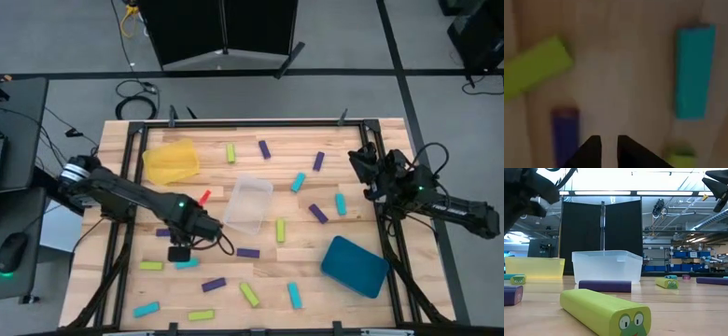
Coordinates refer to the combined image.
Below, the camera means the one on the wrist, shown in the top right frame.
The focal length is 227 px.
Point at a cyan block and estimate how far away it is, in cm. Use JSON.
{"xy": [692, 70], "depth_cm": 17.4}
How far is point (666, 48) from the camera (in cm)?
18.1
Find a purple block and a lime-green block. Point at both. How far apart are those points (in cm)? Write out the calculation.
Purple block: pixel (565, 136), depth: about 21.2 cm
Lime-green block: pixel (528, 68), depth: about 17.8 cm
Difference across the image: about 6.4 cm
Depth difference = 21.2 - 17.8 = 3.4 cm
Total distance = sqrt(difference across the image^2 + depth difference^2) = sqrt(6.4^2 + 3.4^2) = 7.2 cm
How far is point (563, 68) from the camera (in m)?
0.175
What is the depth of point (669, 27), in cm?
17.3
